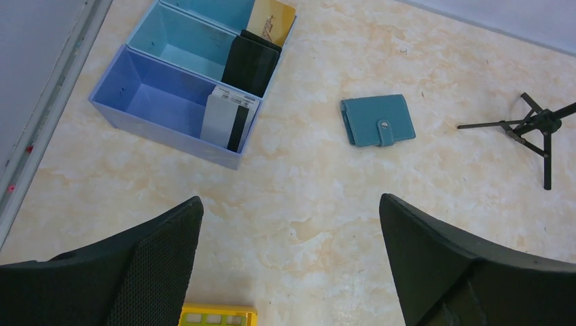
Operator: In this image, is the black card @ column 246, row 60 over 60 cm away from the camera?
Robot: no
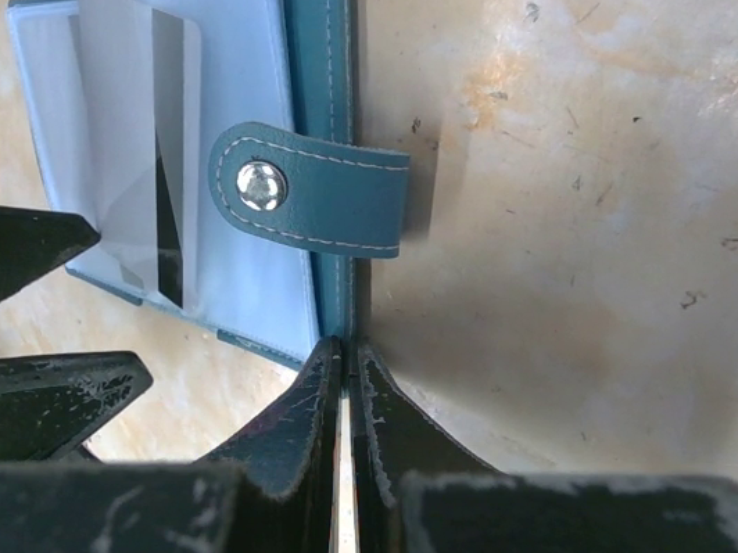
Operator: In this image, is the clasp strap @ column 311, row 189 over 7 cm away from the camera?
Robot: yes
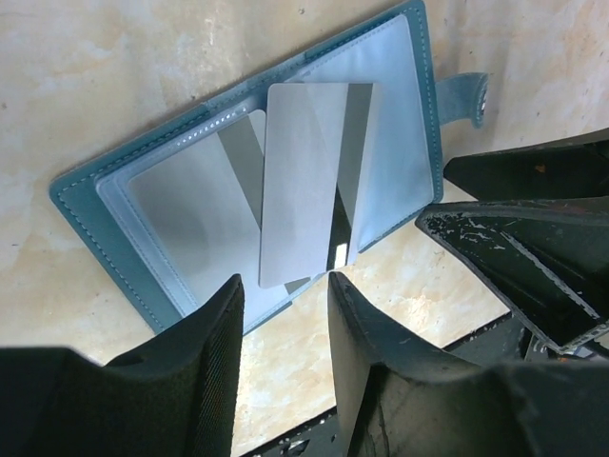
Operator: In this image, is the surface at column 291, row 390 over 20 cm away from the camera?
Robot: yes
